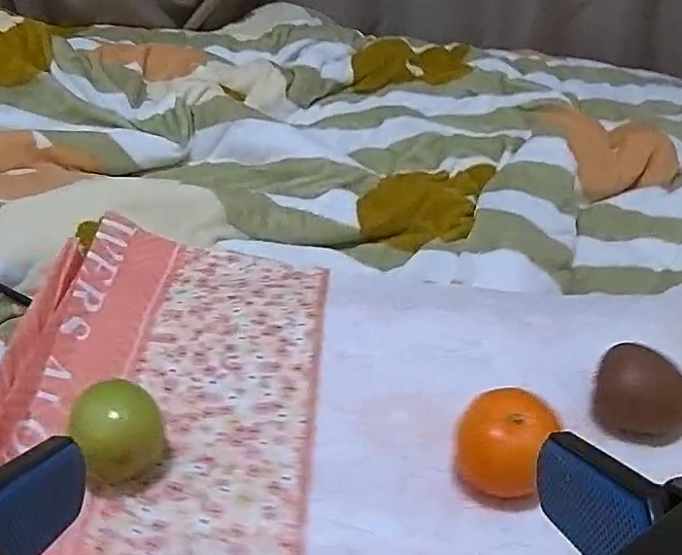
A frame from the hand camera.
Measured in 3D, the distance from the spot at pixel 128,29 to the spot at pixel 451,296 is 1.116 m.
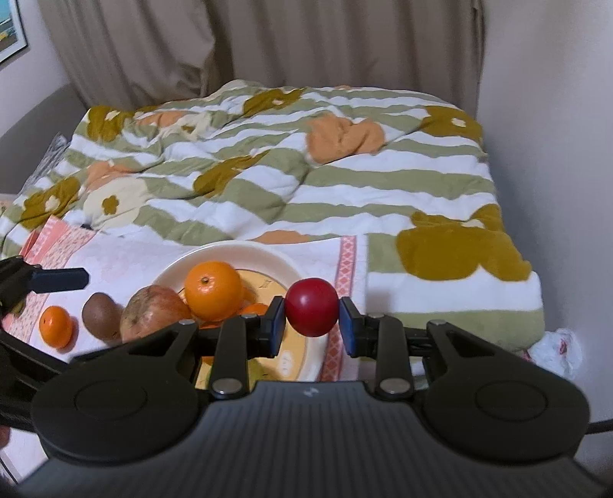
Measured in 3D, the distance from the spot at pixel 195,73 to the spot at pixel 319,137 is 0.848 m.
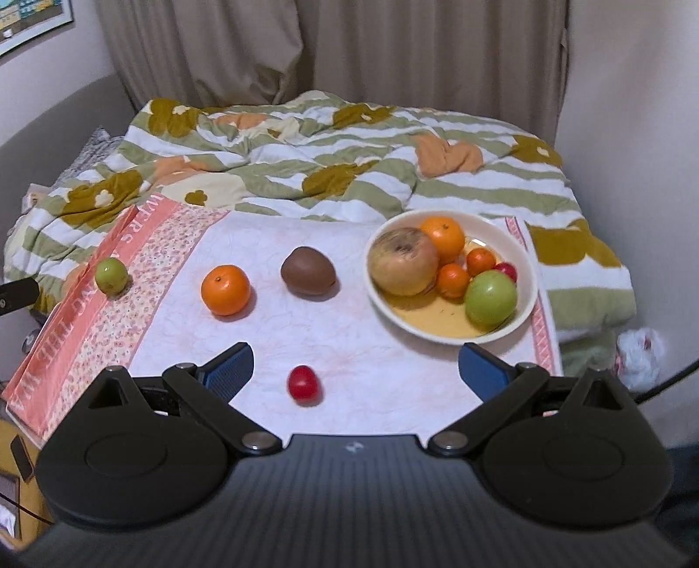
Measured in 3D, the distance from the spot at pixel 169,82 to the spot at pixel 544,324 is 1.802 m.
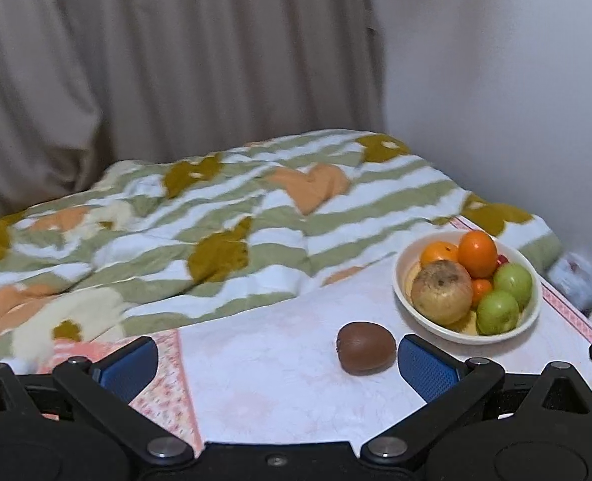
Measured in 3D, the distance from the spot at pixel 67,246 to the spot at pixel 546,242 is 1.172 m.
